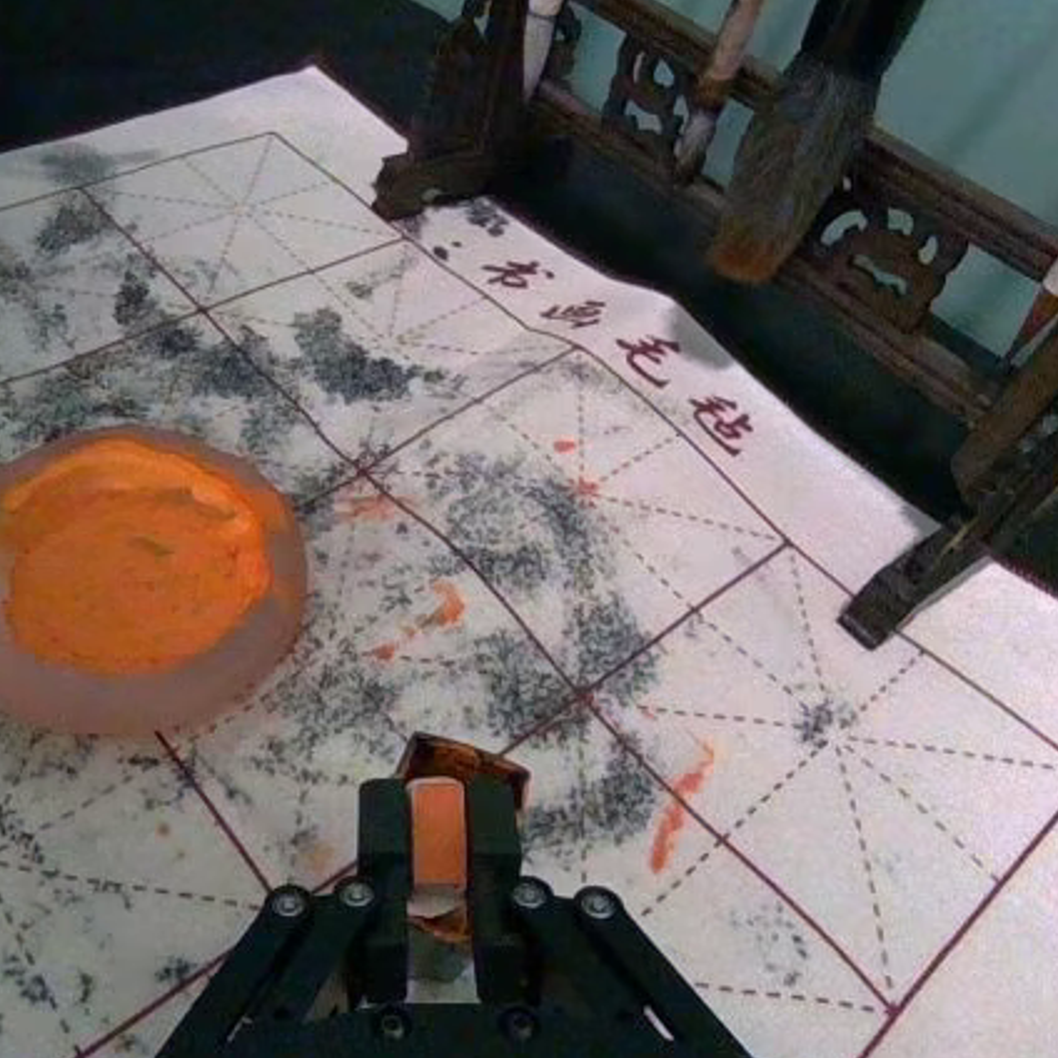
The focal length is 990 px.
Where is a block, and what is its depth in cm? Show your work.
Pixel: (437, 839)
Edge pixels: (435, 779), (441, 886)
Size in the image = √((441 - 435)² + (886 - 779)²) = 107 px
True size ≈ 1.6 cm
Depth = focal length · true size / size in the image = 990 · 1.6 / 107 = 14.8 cm
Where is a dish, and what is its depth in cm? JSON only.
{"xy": [126, 577], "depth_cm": 26.6}
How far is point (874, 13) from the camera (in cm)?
25.3
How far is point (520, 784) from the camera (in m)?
0.208
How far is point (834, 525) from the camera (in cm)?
32.1
